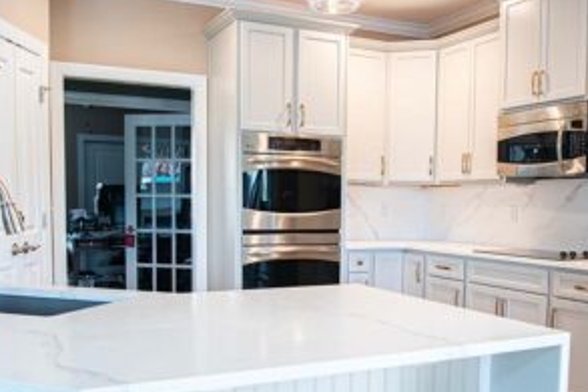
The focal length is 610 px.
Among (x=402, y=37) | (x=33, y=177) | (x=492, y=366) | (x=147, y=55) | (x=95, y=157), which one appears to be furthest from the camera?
(x=95, y=157)

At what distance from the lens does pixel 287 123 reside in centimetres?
429

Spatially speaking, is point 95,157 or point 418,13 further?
point 95,157

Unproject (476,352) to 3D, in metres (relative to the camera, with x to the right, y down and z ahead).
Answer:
(0.40, 0.34, 1.29)

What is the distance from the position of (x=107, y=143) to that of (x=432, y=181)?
525cm

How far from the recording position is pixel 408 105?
190 inches

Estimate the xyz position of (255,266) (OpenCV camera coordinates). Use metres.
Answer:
(-0.25, 0.49, 4.16)

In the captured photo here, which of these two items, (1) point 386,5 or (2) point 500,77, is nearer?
(2) point 500,77

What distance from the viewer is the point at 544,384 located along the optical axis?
146cm

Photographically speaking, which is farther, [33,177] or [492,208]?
[492,208]

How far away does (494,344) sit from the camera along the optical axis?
52.1 inches

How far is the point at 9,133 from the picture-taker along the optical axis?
336 cm

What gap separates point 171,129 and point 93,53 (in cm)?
114

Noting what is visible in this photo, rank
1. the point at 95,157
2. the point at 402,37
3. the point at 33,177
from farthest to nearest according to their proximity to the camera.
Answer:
the point at 95,157
the point at 402,37
the point at 33,177

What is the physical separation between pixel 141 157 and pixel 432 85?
2522mm

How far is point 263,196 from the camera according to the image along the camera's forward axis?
4188 millimetres

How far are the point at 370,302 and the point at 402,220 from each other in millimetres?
3390

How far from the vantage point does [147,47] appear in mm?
4434

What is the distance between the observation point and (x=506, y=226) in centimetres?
445

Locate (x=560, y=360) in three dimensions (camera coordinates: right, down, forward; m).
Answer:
(0.65, 0.40, 1.43)

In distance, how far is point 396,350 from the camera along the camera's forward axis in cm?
125

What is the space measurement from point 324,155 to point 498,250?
1401 mm

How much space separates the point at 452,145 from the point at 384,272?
3.53 feet
